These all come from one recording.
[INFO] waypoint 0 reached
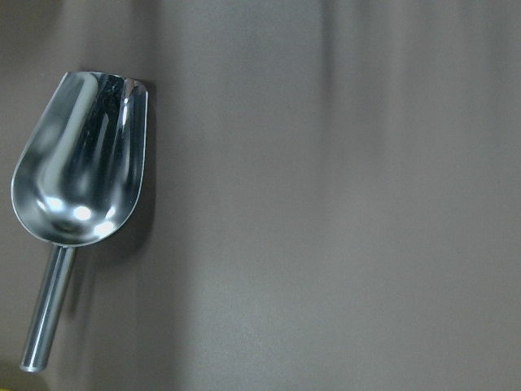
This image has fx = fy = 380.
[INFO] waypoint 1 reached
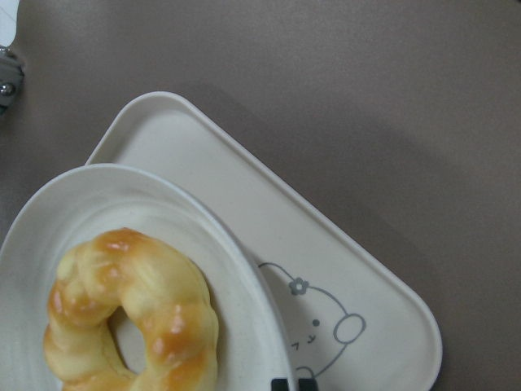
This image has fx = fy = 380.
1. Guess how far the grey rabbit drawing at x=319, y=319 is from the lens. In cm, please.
20.0 cm.
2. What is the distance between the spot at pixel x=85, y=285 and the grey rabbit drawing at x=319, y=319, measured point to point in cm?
12.1 cm.
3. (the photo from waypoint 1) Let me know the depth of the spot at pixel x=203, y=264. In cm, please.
19.1 cm.
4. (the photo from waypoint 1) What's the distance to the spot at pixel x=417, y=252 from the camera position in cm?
18.6 cm.
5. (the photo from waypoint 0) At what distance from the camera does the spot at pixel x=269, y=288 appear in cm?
33.1 cm.
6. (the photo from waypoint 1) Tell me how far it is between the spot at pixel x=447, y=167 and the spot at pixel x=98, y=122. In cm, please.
21.1 cm.
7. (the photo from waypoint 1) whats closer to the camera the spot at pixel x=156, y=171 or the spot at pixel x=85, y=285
The spot at pixel x=85, y=285.
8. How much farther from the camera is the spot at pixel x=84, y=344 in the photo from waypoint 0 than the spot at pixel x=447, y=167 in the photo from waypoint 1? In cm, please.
14.8 cm.
